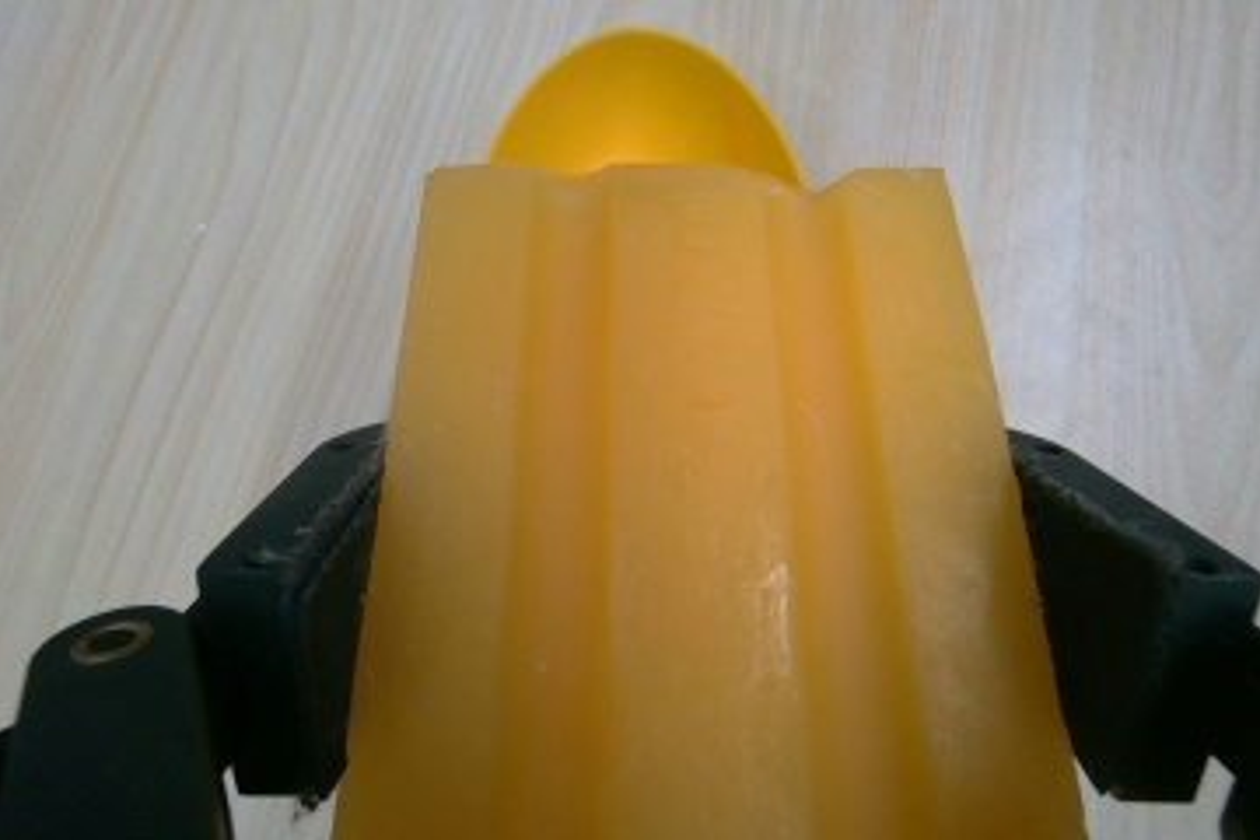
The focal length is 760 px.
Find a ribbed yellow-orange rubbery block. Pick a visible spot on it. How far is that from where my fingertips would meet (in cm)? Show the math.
Where the fingertips would meet: at (681, 470), depth ≈ 11.4 cm
Ribbed yellow-orange rubbery block: at (705, 628), depth ≈ 7.3 cm
Ahead = object depth - fingertip depth = 7.3 - 11.4 = -4.1 cm
Right of the fingertips ≈ -0.1 cm
Down from the fingertips ≈ 1.2 cm
Straight-line distance = √(ahead² + right² + down²) = √((-4.1)² + (-0.1)² + 1.2²) = 4.3 cm
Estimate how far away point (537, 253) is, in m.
0.089
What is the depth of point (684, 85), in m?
0.217
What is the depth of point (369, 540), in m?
0.077
